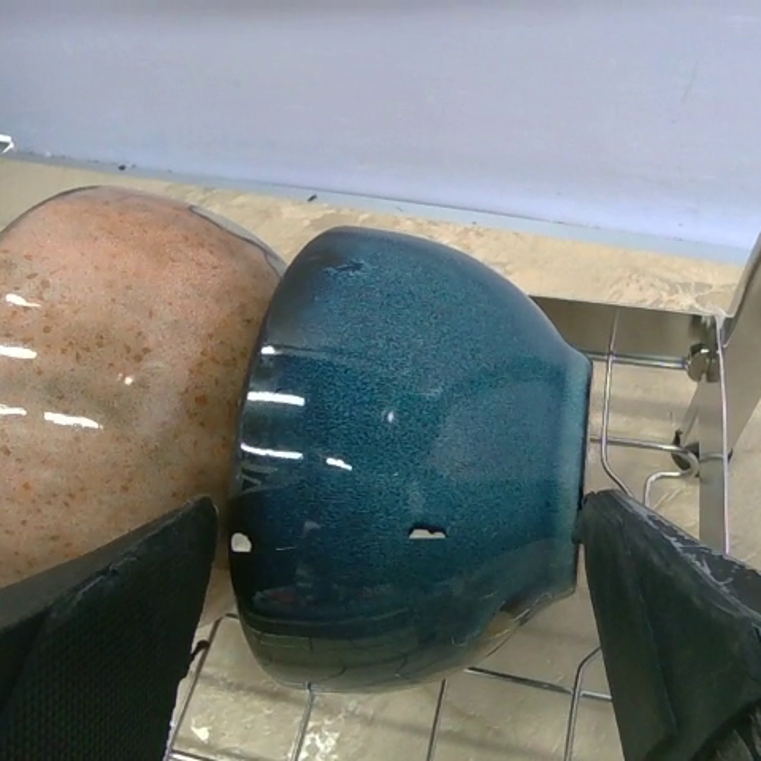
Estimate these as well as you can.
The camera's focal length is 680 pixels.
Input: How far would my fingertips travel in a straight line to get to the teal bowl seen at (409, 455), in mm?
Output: 22 millimetres
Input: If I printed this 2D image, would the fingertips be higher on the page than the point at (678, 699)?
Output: yes
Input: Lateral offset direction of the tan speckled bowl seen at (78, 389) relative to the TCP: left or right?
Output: left
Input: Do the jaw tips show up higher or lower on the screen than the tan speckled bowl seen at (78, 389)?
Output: lower
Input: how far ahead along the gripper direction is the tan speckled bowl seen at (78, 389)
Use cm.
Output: 1.4 centimetres
